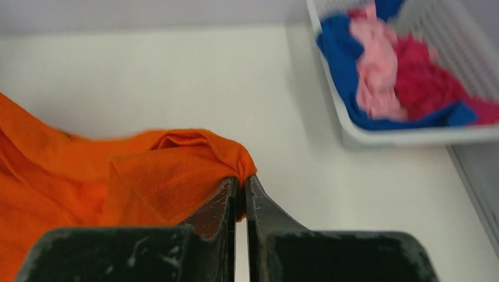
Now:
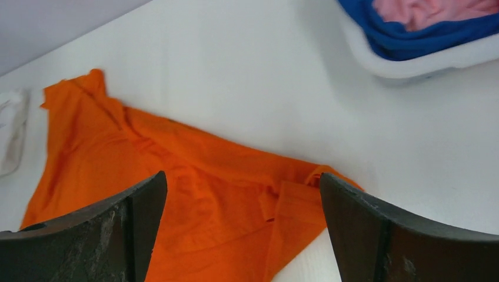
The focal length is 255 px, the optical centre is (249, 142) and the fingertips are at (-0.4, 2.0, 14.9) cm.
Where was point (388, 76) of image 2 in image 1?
[357, 139]
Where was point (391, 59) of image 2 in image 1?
[360, 127]
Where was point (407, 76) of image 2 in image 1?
[367, 142]
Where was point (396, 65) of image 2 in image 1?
[363, 133]
